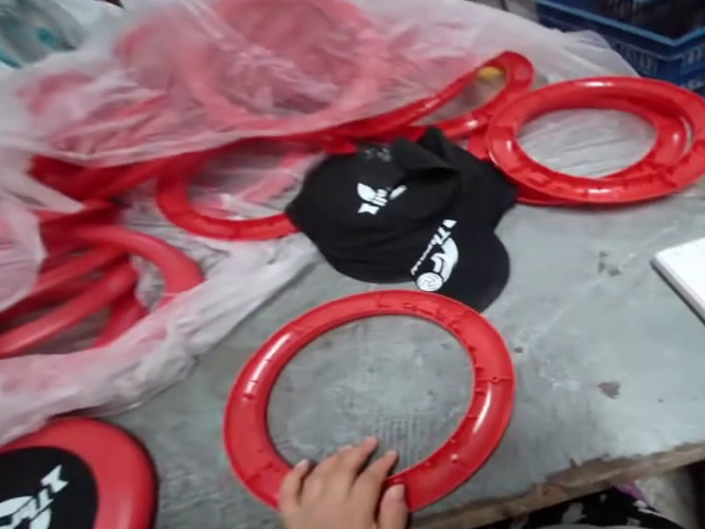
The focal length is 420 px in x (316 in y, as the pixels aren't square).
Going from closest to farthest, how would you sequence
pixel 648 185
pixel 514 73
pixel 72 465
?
pixel 648 185 < pixel 72 465 < pixel 514 73

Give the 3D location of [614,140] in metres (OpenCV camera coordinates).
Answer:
(0.348, -0.230, 0.520)

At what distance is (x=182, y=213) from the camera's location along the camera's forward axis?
0.73 metres

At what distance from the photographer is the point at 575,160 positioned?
0.51 m

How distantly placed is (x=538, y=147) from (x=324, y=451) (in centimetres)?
55.3

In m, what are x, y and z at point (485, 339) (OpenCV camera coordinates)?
(0.129, 0.098, 0.397)

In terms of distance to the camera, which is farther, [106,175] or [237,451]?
[106,175]

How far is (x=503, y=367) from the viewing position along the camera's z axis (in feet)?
1.21

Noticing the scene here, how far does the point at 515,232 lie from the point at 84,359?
1.601ft

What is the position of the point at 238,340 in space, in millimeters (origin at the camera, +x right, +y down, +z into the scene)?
(-128, 125, 569)

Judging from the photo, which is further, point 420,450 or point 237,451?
point 237,451

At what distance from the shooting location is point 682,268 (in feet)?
1.09

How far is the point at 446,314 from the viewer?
44.3 centimetres

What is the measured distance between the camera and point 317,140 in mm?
726

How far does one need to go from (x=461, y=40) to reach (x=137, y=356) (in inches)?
25.25

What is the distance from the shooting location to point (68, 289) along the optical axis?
696 mm

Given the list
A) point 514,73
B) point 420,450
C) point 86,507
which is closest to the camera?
point 420,450

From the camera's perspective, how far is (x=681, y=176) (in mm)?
413

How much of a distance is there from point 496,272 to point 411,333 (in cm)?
13.5

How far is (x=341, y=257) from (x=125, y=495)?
0.38 metres

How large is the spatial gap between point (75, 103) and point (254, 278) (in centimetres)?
37.8

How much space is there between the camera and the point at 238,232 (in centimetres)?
68.3
